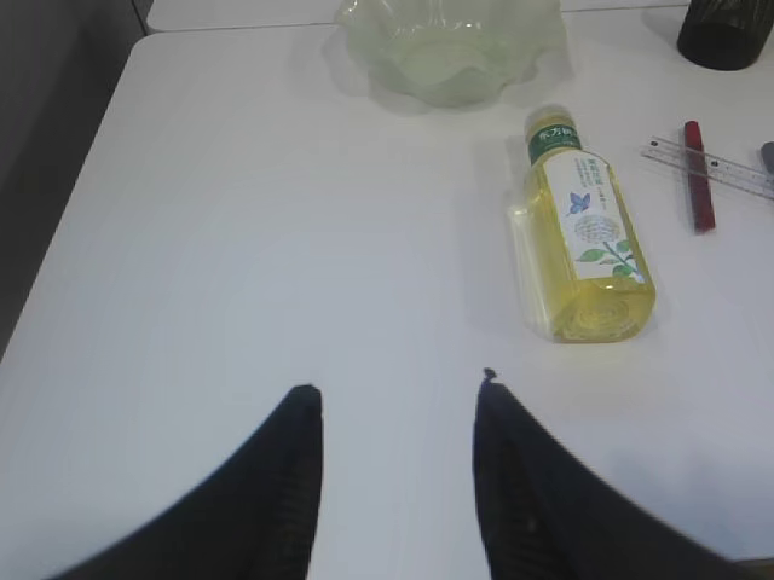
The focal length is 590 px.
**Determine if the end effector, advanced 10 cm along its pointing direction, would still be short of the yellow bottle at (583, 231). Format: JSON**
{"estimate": true}

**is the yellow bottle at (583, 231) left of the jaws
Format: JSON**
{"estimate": false}

